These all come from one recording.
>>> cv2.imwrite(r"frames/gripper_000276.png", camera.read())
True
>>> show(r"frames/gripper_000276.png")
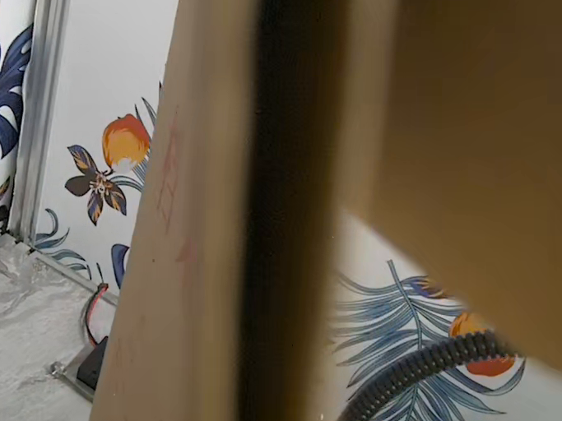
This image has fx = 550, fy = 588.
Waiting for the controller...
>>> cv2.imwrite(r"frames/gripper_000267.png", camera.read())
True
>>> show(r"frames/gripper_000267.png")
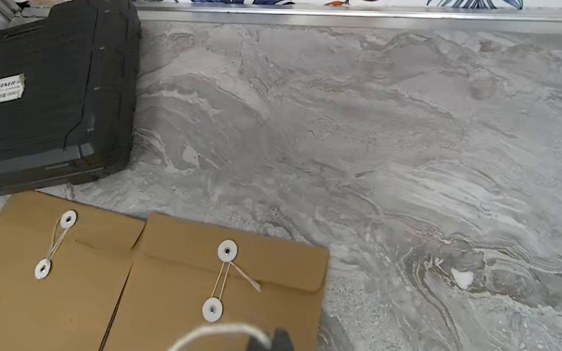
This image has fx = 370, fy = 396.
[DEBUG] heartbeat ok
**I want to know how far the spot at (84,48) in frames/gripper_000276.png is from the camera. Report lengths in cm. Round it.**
73cm.

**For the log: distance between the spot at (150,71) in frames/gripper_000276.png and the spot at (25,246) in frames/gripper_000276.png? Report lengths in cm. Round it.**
Just about 34cm.

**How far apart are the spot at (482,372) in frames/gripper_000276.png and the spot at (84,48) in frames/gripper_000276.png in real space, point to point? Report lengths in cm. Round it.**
About 64cm apart.

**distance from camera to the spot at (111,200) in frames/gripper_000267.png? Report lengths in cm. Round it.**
The camera is 52cm from the spot at (111,200) in frames/gripper_000267.png.

